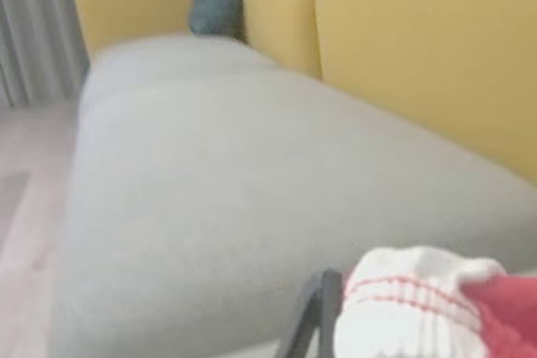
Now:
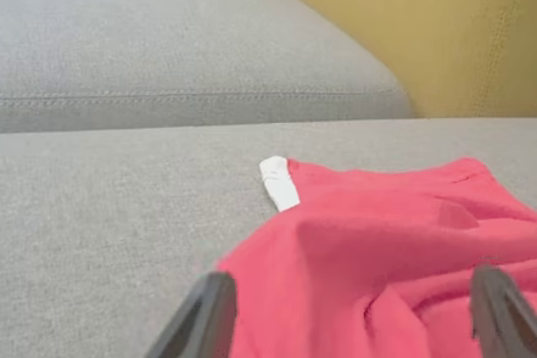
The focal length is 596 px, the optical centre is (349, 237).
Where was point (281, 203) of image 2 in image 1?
out of view
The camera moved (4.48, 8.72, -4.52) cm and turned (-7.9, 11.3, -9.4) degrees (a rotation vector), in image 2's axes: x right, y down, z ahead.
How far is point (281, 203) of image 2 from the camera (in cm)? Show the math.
In image 1: out of view, so can't triangulate
Depth ~ 32.7 cm
